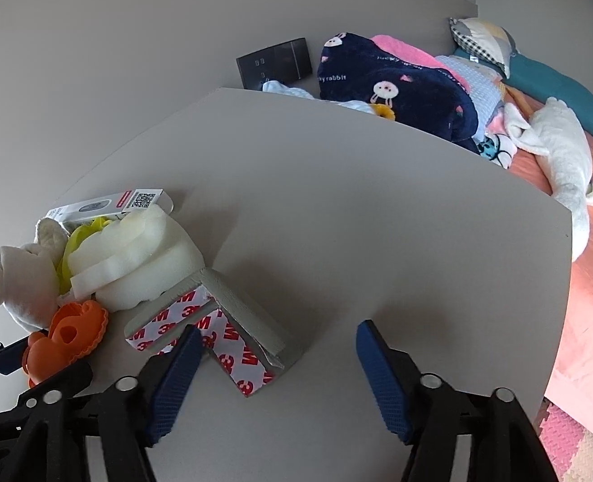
Query: Need to know if the surface at (262,479) is further from the camera than the surface at (316,248). Reply YES or NO.
Result: NO
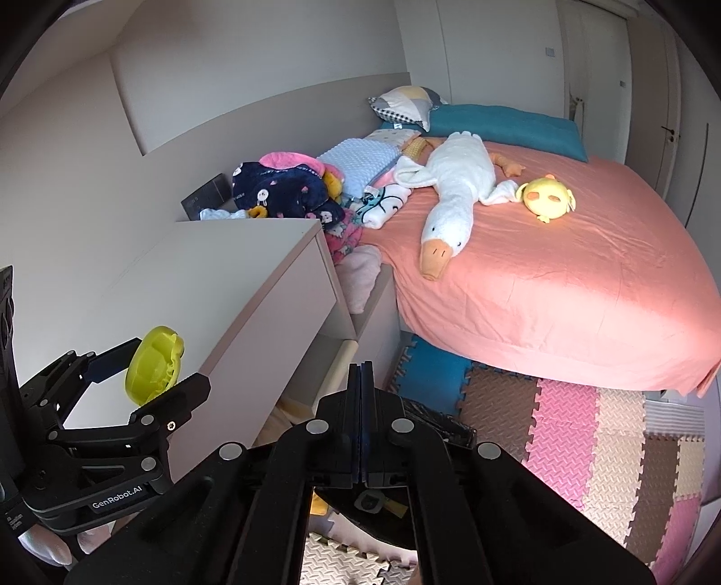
Query: Need to know if the surface at (397,498) is further from the camera than the surface at (159,188). Reply YES or NO.
Result: YES
